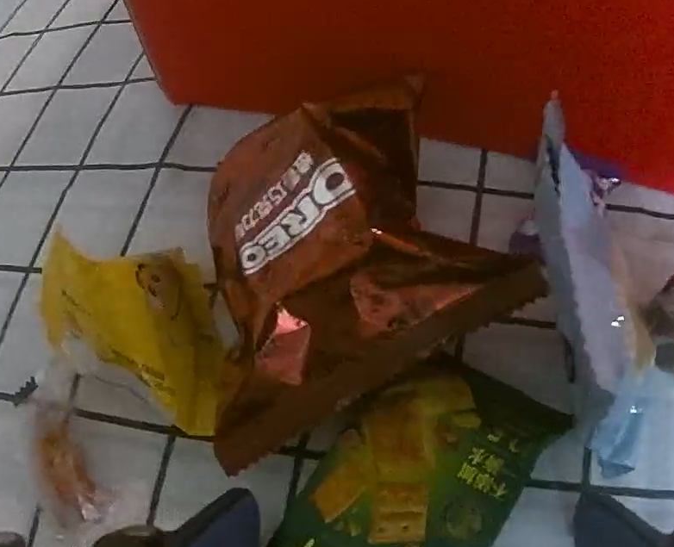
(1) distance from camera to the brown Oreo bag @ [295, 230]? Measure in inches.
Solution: 5.8 in
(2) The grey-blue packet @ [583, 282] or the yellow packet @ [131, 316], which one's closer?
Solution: The grey-blue packet
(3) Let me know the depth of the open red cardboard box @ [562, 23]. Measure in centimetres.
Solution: 15.3 cm
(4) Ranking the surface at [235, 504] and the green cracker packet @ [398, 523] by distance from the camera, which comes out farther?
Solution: The green cracker packet @ [398, 523]
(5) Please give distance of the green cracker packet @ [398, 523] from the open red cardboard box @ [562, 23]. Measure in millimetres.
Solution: 134 mm
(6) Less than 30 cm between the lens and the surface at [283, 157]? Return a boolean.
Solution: True
